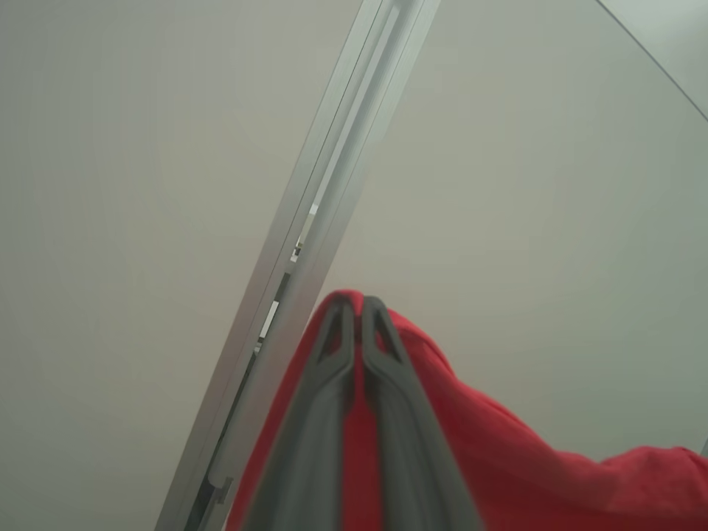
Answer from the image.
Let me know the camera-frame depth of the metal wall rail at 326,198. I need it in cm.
37.8 centimeters.
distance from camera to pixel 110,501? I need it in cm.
33.7 centimeters.
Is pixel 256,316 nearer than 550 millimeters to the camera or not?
Yep.
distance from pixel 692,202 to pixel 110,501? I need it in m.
0.934 meters.
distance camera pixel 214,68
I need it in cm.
31.0 centimeters.
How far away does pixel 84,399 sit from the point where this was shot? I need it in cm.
31.2 centimeters.
